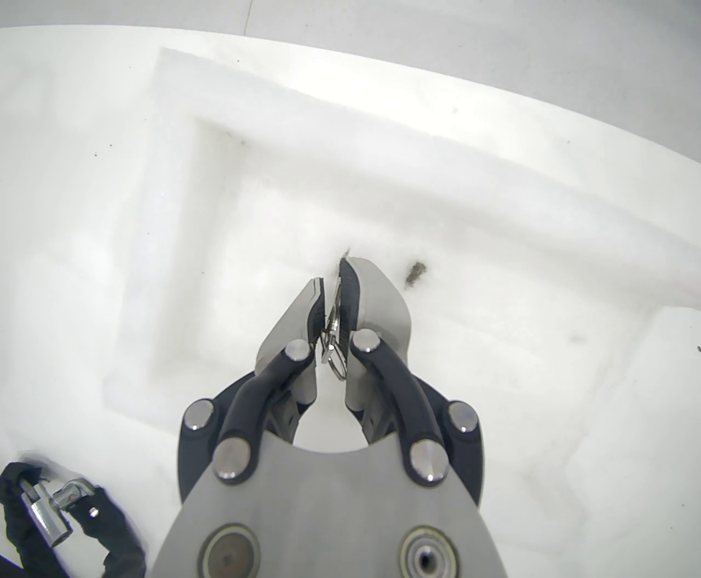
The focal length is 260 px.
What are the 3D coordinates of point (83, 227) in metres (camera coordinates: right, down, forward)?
(-0.161, -0.034, 0.158)

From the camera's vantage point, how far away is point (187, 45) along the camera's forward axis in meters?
0.13

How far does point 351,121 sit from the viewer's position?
0.426ft

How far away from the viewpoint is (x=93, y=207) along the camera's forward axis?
154 millimetres

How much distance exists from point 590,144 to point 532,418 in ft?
0.53

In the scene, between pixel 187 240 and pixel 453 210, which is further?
pixel 187 240

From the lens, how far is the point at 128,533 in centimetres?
20.7

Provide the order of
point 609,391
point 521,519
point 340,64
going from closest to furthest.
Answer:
1. point 340,64
2. point 609,391
3. point 521,519

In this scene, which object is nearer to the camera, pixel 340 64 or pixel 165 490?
pixel 340 64

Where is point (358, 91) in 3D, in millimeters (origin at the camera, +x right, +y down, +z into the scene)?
(10, -94, 127)

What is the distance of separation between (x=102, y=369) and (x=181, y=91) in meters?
0.19

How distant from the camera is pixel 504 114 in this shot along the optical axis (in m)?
0.12

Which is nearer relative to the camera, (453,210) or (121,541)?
(453,210)

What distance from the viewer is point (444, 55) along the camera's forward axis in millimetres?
155

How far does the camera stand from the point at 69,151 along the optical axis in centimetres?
14.8

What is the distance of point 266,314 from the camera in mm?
147

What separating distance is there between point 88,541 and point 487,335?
416 millimetres

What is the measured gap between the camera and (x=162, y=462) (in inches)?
7.59

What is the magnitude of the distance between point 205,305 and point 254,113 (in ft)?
0.36

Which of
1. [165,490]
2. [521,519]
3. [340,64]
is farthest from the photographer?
[165,490]

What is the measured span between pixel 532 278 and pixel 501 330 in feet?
0.10

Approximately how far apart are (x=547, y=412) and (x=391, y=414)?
0.488ft

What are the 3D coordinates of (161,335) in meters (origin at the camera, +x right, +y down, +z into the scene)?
(-0.117, 0.036, 0.169)
